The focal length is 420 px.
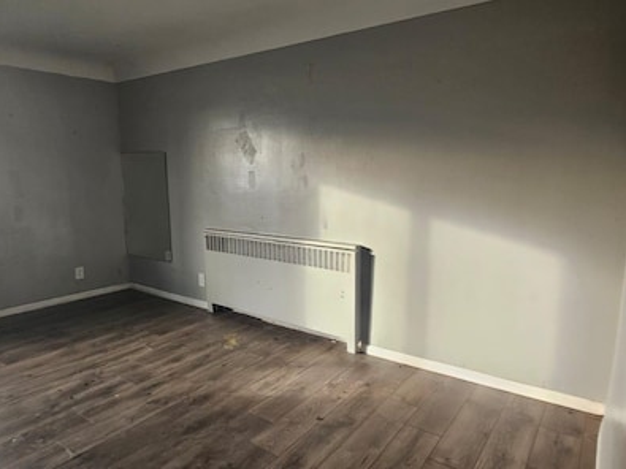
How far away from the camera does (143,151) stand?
4261mm

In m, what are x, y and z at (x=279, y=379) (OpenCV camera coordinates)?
(-0.21, 0.92, 2.65)

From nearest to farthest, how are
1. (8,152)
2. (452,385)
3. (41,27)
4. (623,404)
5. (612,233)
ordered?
(623,404) < (612,233) < (452,385) < (41,27) < (8,152)

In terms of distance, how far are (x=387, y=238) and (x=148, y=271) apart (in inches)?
112

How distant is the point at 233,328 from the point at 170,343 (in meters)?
0.51

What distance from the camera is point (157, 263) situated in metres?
4.38

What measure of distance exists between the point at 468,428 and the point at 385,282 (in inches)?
40.5

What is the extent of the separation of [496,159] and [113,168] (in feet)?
12.4

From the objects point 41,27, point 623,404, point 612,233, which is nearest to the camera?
point 623,404

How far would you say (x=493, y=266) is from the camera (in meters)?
2.41

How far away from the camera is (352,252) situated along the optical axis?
286 cm

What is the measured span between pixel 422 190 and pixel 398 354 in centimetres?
113

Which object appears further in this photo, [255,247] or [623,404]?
[255,247]

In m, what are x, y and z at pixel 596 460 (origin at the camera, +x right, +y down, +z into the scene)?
(1.28, 1.02, 1.85)

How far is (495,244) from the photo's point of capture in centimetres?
240

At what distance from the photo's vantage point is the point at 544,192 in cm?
222

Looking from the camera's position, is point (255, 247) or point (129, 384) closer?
point (129, 384)

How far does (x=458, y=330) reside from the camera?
2.58 meters

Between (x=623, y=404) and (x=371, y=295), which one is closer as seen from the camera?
(x=623, y=404)

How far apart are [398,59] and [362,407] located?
2087mm

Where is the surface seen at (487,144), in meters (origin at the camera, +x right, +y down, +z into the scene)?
(1.00, -0.51, 2.36)

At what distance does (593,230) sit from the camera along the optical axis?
6.93ft

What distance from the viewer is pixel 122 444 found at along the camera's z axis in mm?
2036
